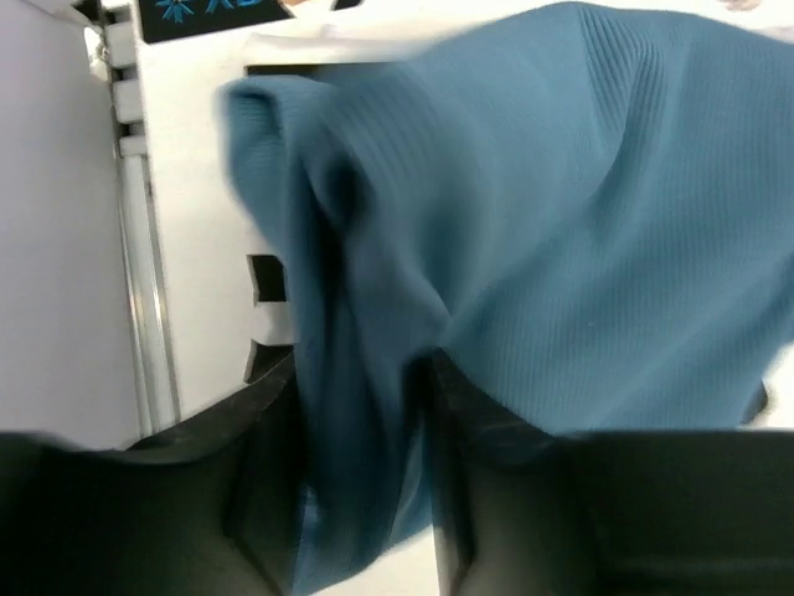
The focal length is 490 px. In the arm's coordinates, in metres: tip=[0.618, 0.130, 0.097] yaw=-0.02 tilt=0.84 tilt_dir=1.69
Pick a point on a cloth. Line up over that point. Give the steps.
Cloth: pixel (550, 198)
Going straight down, the gripper lands at: (370, 357)
Gap right in the image ≈ 0.056 m
Gap up in the image ≈ 0.050 m
Image right, in the arm's axes = (cos(yaw), sin(yaw)) = (cos(-0.02), sin(-0.02)) = (1.000, -0.020)
Image up, in the arm's axes = (-sin(yaw), cos(yaw)) = (0.020, 1.000)
Move = gap right × image right + gap up × image up = 0.056 × (1.000, -0.020) + 0.050 × (0.020, 1.000) = (0.057, 0.049) m
New position = tip + move = (0.618, 0.130) + (0.057, 0.049) = (0.675, 0.179) m
Length of the move = √(0.057² + 0.049²) = 0.075 m
Lined up before the move (within 0.02 m)? 0.075 ≥ 0.02, so no
